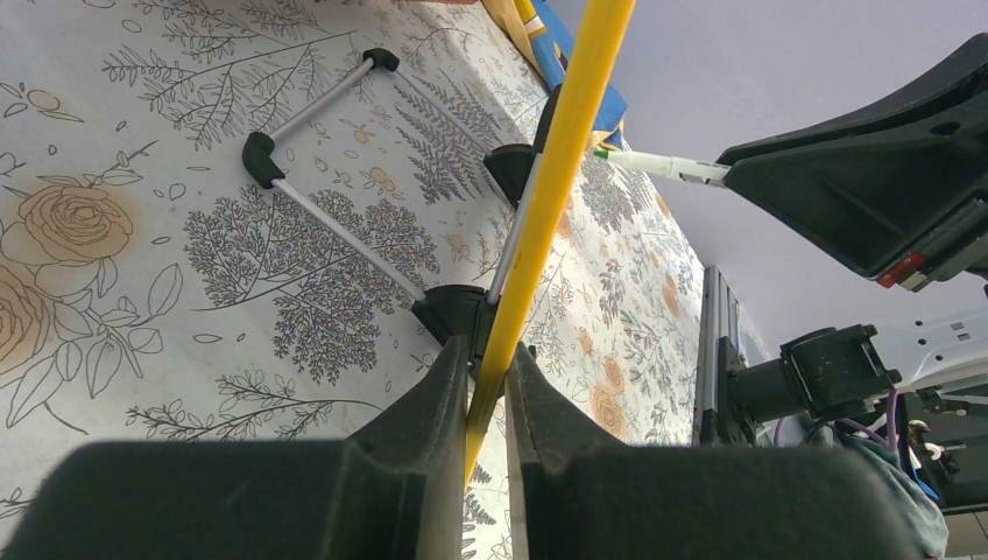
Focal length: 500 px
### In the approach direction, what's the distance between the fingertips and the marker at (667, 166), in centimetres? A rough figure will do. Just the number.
11

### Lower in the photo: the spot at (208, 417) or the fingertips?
the spot at (208, 417)

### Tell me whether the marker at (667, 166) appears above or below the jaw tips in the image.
above

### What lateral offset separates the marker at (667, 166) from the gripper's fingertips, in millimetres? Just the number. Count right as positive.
+82

